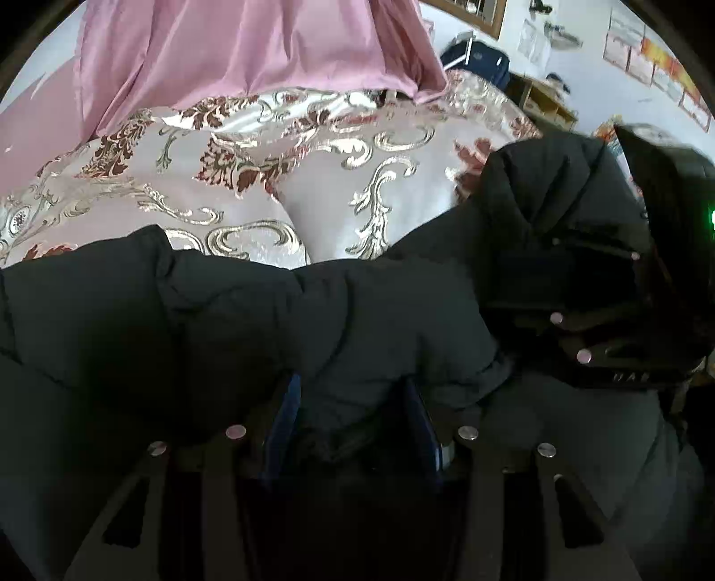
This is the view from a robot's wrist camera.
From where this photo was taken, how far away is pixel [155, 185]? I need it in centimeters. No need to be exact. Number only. 20
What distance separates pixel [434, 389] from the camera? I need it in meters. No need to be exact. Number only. 0.11
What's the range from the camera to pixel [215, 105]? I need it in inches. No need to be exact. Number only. 15
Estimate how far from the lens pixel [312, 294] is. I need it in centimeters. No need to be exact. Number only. 11
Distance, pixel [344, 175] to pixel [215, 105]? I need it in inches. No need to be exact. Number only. 17
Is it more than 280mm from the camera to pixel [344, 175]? no
